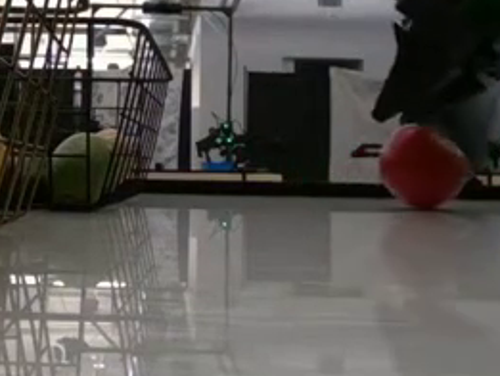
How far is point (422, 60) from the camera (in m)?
0.47
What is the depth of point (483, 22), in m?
0.48
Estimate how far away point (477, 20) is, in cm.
47.7
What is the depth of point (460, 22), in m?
0.42
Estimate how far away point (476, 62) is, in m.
0.55
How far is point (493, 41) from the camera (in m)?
0.47
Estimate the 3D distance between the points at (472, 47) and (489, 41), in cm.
5.5
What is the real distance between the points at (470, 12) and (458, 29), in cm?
7.0
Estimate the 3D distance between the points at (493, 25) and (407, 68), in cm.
7.2
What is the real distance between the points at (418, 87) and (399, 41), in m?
0.04
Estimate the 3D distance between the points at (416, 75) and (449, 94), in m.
0.10
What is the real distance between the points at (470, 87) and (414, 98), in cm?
10.0
